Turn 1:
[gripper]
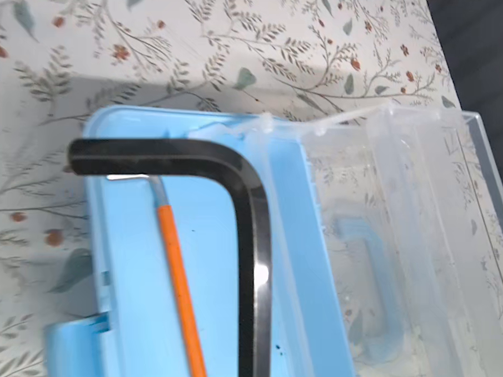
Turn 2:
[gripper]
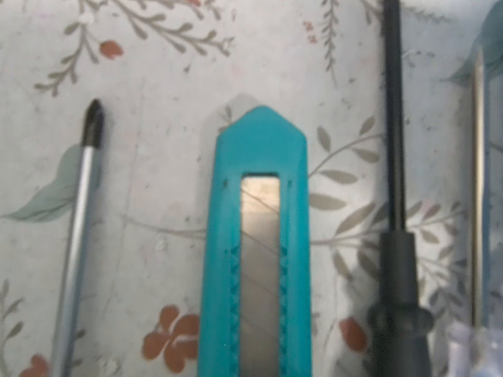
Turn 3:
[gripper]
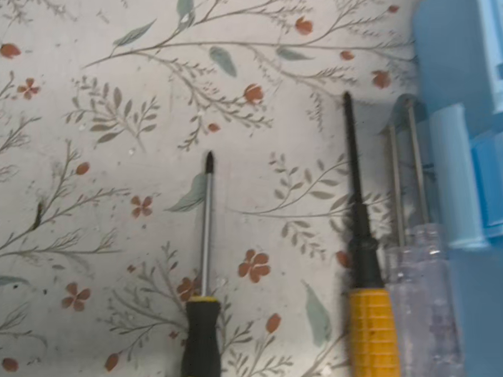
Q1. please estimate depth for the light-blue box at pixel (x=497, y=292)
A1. about 6.0 in

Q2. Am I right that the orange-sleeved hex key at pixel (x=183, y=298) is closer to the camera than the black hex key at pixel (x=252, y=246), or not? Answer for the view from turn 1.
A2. no

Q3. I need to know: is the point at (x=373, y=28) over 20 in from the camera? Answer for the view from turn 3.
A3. no

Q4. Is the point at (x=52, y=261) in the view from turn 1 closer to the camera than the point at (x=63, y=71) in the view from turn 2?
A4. no

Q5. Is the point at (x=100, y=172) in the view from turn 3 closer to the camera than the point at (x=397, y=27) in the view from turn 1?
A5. yes

